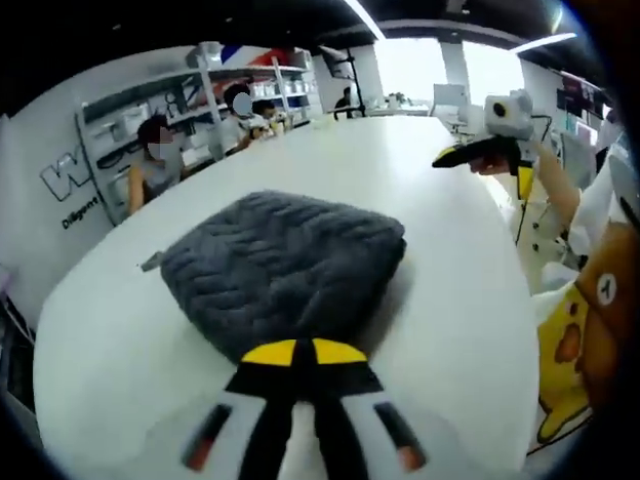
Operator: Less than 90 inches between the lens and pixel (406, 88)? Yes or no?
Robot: no
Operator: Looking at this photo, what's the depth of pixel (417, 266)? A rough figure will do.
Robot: 8 inches
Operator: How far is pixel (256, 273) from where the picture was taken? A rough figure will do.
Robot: 6 inches
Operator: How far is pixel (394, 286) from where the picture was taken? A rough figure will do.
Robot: 8 inches
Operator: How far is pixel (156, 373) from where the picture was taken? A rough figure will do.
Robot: 5 inches
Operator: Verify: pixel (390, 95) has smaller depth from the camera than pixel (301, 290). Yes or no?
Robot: no
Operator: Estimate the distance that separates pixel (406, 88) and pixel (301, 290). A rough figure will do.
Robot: 249 inches
